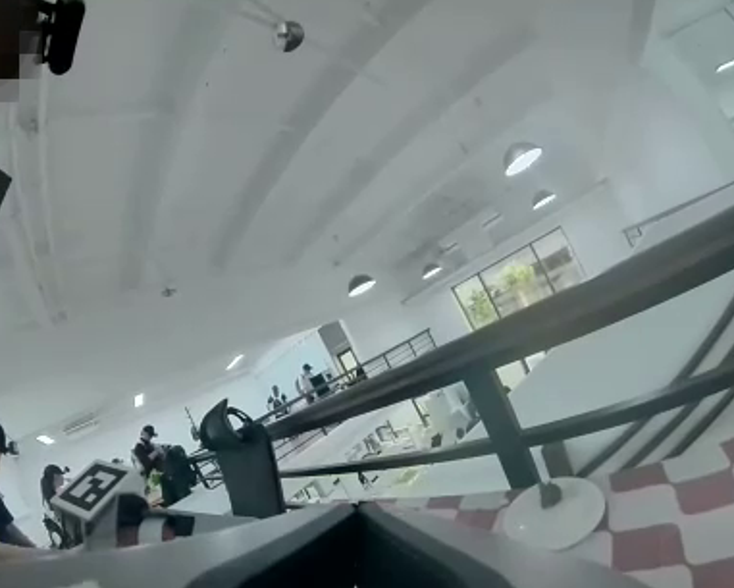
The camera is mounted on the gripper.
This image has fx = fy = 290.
Tell me which of the spot at pixel column 226, row 241 and the plate at column 553, row 515 sits nearer to the lens. Answer: plate at column 553, row 515
Give me the depth of the spot at pixel column 237, row 238. (in cm) Number only. Answer: 437
How far off is the spot at pixel column 524, row 452 from whoever took this picture? (in cm) Number only. Answer: 49
how far away is the spot at pixel column 291, row 139 from the camera in this shot
(in cm) Number only. Answer: 348
So how far is the spot at pixel column 197, row 159 from the plate at column 553, row 515? (in cm) Number only. Answer: 389
